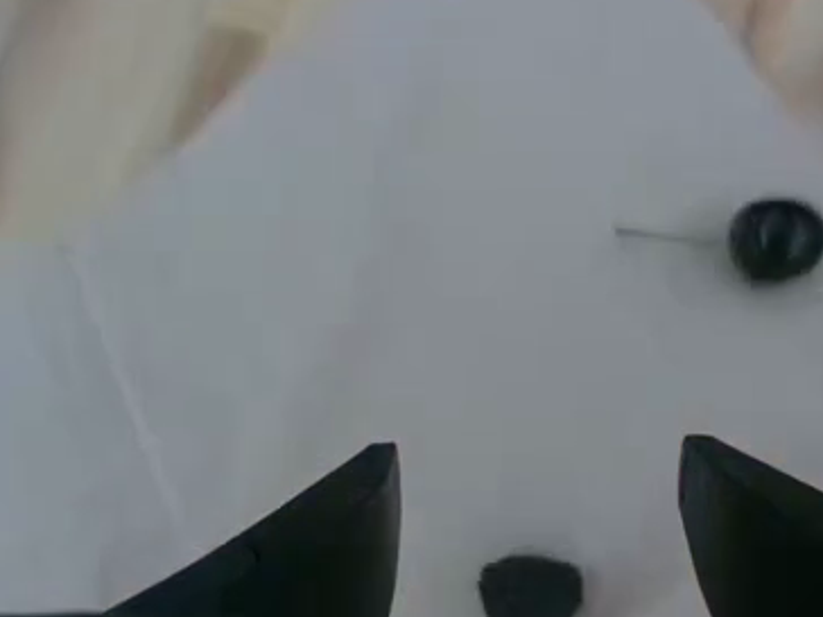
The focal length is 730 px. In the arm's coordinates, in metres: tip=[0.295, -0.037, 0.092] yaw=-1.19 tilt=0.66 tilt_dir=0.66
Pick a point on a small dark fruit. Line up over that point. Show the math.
Small dark fruit: pixel (530, 597)
Spot straight below the gripper: (584, 510)
Offset right in the image ≈ -0.015 m
Offset up in the image ≈ -0.023 m
Image right, in the arm's axes = (cos(yaw), sin(yaw)) = (cos(-1.19), sin(-1.19)) = (0.372, -0.928)
Image up, in the arm's axes = (-sin(yaw), cos(yaw)) = (0.928, 0.372)
Move = offset right × image right + offset up × image up = -0.015 × (0.372, -0.928) + (-0.023) × (0.928, 0.372) = (-0.027, 0.005) m
Target = tip + move = (0.295, -0.037) + (-0.027, 0.005) = (0.268, -0.032) m
Distance to move = √((-0.027)² + 0.005²) = 0.027 m
Lined up to begin with (within 0.02 m)? 0.027 ≥ 0.02, so no
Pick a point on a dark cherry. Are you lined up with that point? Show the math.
Dark cherry: pixel (776, 238)
Spot straight below the gripper: (584, 510)
Offset right in the image ≈ 0.055 m
Offset up in the image ≈ 0.068 m
Image right, in the arm's axes = (cos(yaw), sin(yaw)) = (cos(-1.19), sin(-1.19)) = (0.372, -0.928)
Image up, in the arm's axes = (-sin(yaw), cos(yaw)) = (0.928, 0.372)
Move = offset right × image right + offset up × image up = 0.055 × (0.372, -0.928) + 0.068 × (0.928, 0.372) = (0.084, -0.026) m
Target = tip + move = (0.295, -0.037) + (0.084, -0.026) = (0.379, -0.063) m
Distance to move = √(0.084² + (-0.026)²) = 0.088 m
Lined up (within 0.02 m)? 0.088 ≥ 0.02, so no
